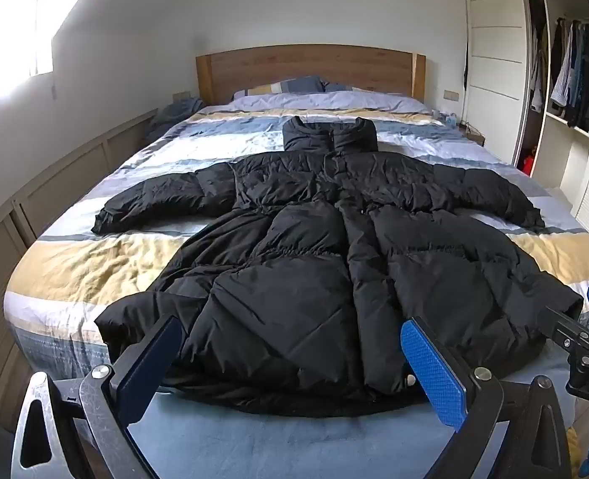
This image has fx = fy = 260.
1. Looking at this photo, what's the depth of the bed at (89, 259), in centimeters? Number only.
39.8
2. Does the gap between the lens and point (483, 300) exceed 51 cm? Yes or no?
No
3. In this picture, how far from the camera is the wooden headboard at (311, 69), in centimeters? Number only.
168.4
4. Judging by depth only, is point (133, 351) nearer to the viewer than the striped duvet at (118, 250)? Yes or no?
Yes
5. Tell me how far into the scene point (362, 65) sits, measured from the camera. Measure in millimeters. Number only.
1639
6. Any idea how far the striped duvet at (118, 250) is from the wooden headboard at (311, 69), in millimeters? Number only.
1892
